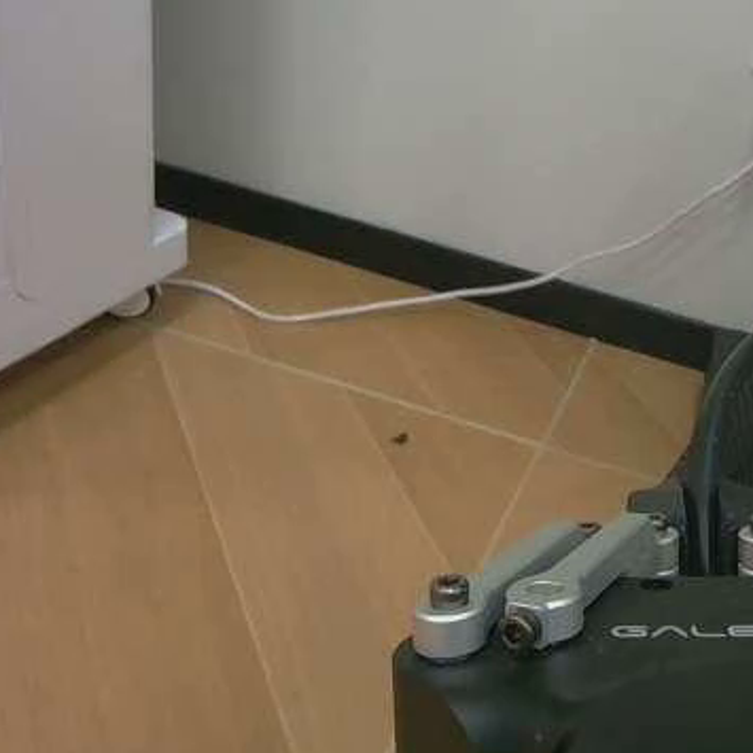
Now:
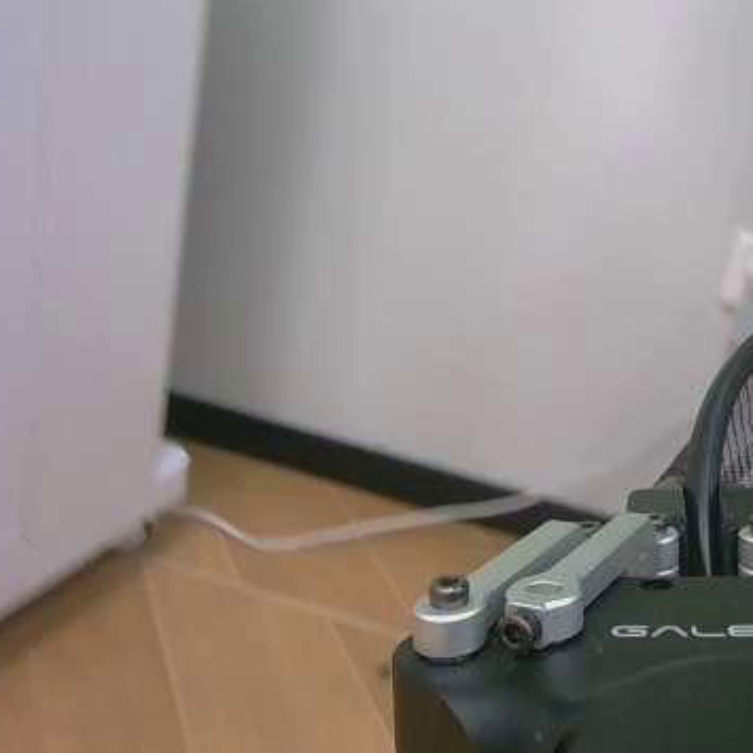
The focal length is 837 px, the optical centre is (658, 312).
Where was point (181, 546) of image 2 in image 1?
[188, 316]
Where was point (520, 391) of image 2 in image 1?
[534, 166]
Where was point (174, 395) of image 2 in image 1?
[163, 165]
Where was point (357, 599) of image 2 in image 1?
[370, 372]
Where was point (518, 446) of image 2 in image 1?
[532, 225]
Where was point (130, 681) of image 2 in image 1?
[144, 439]
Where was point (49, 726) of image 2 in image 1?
[68, 476]
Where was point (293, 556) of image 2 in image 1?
[303, 330]
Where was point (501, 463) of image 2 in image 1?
[511, 243]
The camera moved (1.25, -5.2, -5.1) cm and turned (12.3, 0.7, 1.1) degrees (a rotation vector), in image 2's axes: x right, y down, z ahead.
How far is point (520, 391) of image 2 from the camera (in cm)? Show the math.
Same point in image 1: (534, 166)
Lens distortion: small
Without the rotation = (534, 166) rotated by (-12.3, -0.7, -1.1) degrees = (524, 350)
Shift in y = 350 - 391 = -41 px
Pixels from centre = 350 - 312 = 38 px
Depth = (focal length × move down - pixels from centre × move ahead) / shift = (837 × (-5.2) - 38 × (-5.1)) / (-41) = (-4352.4 - (-193.8)) / (-41) = -4158.6 / (-41) = 101.4 cm
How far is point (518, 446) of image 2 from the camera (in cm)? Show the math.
Same point in image 1: (532, 225)
Lens distortion: small
Without the rotation = (532, 225) rotated by (-12.3, -0.7, -1.1) degrees = (521, 408)
Shift in y = 408 - 446 = -38 px
Pixels from centre = 408 - 312 = 96 px
Depth = (focal length × move down - pixels from centre × move ahead) / shift = (837 × (-5.2) - 96 × (-5.1)) / (-38) = (-4352.4 - (-489.6)) / (-38) = -3862.8 / (-38) = 101.7 cm
